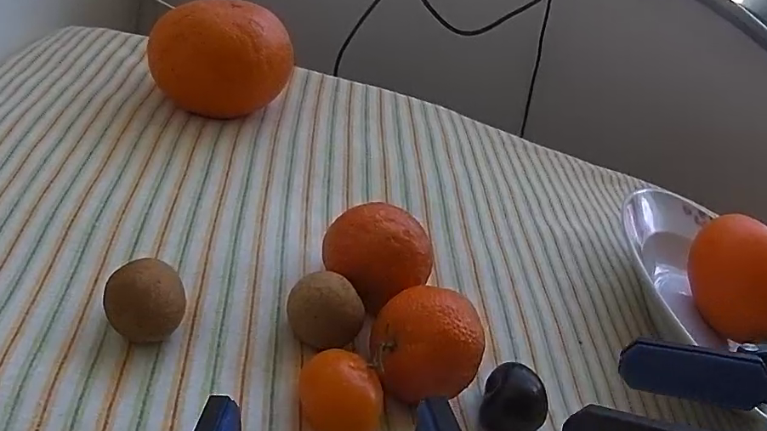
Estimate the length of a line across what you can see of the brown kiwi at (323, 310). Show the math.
Real size ≈ 2.3 cm
Edges: (288, 322), (359, 299)
Size in pixels = √((359 − 288)² + (322 − 299)²) = 75 px
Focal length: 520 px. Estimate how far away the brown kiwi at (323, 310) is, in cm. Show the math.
Distance from the camera = focal length × real size / size in pixels = 520 × 2.3 / 75 = 15.9 cm
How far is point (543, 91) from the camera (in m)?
0.49
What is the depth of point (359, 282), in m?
0.17
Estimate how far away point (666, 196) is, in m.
0.27
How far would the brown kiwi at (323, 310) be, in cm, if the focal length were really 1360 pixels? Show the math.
Distance from the camera = focal length × real size / size in pixels = 1360 × 2.3 / 75 = 41.7 cm
